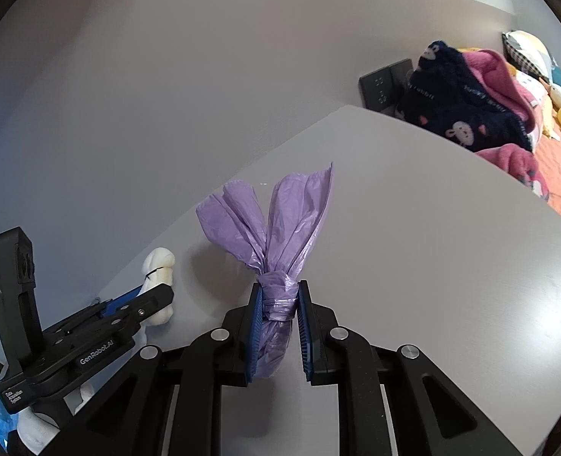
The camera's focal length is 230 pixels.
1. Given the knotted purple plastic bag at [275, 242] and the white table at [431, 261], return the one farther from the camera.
the white table
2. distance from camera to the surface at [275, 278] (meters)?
0.111 m
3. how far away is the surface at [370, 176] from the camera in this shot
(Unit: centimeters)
24.2 cm
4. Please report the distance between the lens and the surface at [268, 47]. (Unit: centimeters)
24.7 cm
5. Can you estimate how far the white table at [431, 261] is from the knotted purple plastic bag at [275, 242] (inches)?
5.3 in
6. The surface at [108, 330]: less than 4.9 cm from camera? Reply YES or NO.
NO
